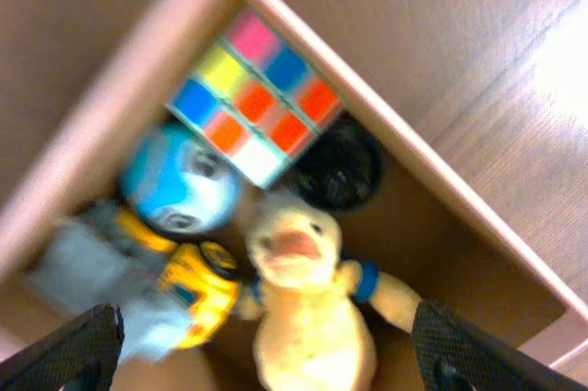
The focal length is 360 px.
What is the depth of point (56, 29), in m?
0.215
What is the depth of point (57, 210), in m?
0.153
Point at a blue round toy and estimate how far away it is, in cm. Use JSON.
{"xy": [179, 182], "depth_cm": 16.9}
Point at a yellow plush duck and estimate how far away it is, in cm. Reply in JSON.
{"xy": [313, 343], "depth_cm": 17.1}
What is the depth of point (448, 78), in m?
0.204
